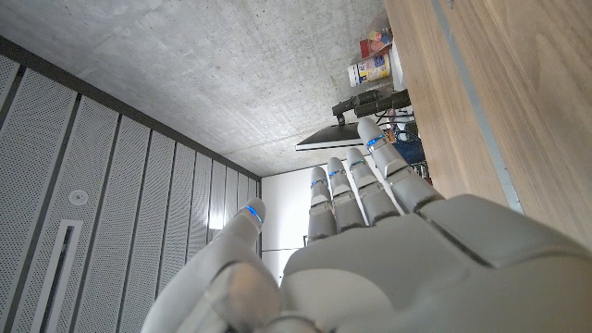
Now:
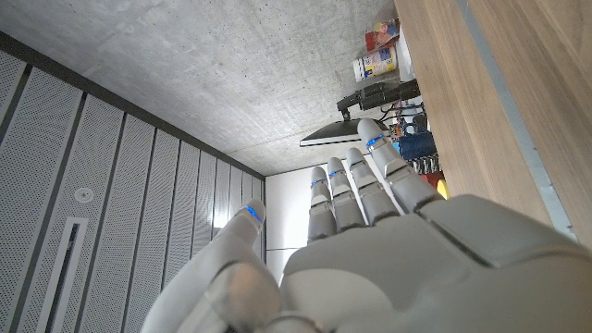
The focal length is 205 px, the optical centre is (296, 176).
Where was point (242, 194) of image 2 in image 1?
[238, 195]
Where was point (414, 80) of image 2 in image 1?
[406, 91]
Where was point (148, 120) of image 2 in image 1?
[143, 122]
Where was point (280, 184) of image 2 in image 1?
[276, 185]
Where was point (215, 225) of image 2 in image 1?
[211, 226]
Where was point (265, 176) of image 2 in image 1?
[260, 177]
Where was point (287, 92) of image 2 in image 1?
[283, 95]
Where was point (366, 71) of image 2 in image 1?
[361, 77]
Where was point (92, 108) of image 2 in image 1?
[87, 110]
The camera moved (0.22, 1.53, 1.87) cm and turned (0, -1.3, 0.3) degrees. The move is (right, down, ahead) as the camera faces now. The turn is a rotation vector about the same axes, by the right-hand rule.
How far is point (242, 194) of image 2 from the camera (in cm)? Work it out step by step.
In image 1: (238, 195)
Lens distortion: small
With the camera's turn undone = (238, 195) rotated by (0, 1.3, -0.3) degrees = (243, 195)
Disparity in x = 243 − 242 = 1 px, too small to triangulate
Depth ≈ 224.3 cm
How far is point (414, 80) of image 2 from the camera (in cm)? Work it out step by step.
In image 1: (406, 91)
Lens distortion: small, but non-square pixels can throw off triangulation
Depth ≈ 57.8 cm
